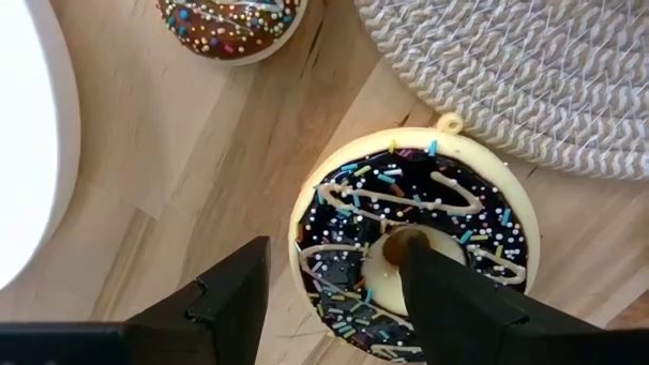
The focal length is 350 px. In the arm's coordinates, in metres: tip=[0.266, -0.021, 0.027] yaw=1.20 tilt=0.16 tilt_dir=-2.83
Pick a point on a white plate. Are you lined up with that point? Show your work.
White plate: pixel (21, 116)
Where the gripper would land: (341, 256)
Error right in the image ≈ -0.110 m
Error up in the image ≈ 0.044 m
Image right, in the arm's axes = (cos(yaw), sin(yaw)) = (cos(1.20), sin(1.20)) = (0.362, 0.932)
Image up, in the arm's axes = (-sin(yaw), cos(yaw)) = (-0.932, 0.362)
Move = error right × image right + error up × image up = -0.110 × (0.362, 0.932) + 0.044 × (-0.932, 0.362) = (-0.081, -0.087) m
Target = tip + move = (0.266, -0.021) + (-0.081, -0.087) = (0.185, -0.108) m
Distance to move = √((-0.081)² + (-0.087)²) = 0.119 m
Lined up (within 0.02 m)? 0.119 ≥ 0.02, so no
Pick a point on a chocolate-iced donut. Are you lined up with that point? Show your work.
Chocolate-iced donut: pixel (234, 31)
Where the gripper would land: (341, 256)
Error right in the image ≈ -0.033 m
Error up in the image ≈ 0.069 m
Image right, in the arm's axes = (cos(yaw), sin(yaw)) = (cos(1.20), sin(1.20)) = (0.362, 0.932)
Image up, in the arm's axes = (-sin(yaw), cos(yaw)) = (-0.932, 0.362)
Move = error right × image right + error up × image up = -0.033 × (0.362, 0.932) + 0.069 × (-0.932, 0.362) = (-0.076, -0.006) m
Target = tip + move = (0.266, -0.021) + (-0.076, -0.006) = (0.190, -0.027) m
Distance to move = √((-0.076)² + (-0.006)²) = 0.076 m
Lined up (within 0.02 m)? 0.076 ≥ 0.02, so no
